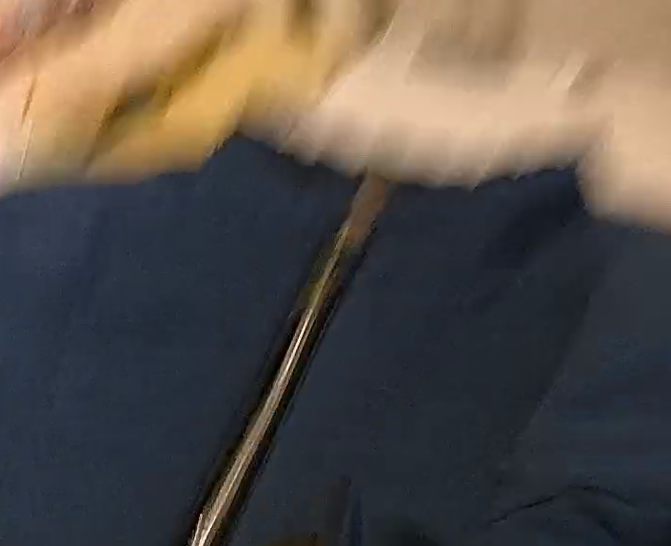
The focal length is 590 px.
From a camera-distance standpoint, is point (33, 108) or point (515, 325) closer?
point (515, 325)

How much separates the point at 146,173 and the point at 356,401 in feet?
0.522

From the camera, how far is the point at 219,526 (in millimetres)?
138

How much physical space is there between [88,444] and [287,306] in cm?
7.7

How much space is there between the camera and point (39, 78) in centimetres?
65.9

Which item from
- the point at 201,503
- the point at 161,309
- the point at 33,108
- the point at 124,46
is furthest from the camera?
the point at 124,46

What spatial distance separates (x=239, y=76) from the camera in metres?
0.753

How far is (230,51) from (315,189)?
65.5 cm

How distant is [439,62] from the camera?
0.745 meters

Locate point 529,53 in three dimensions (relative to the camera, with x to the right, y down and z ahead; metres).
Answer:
(0.264, -0.318, 0.765)

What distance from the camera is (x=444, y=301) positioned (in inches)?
7.11

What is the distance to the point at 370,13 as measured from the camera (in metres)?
0.858

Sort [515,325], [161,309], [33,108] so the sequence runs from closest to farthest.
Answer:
[515,325] < [161,309] < [33,108]

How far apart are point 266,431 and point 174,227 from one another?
103mm

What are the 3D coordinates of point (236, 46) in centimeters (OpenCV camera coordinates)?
(-15.0, -33.4, 81.5)

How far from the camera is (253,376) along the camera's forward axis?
0.172 meters

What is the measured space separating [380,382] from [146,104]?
68.1 centimetres

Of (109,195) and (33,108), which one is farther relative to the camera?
(33,108)

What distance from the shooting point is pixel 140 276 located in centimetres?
20.9

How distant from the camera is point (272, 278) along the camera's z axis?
201 millimetres

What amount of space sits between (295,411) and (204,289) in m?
0.063

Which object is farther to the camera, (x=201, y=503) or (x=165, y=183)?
(x=165, y=183)

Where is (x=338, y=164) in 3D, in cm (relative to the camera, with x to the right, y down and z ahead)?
(0.1, -4.6, 24.6)
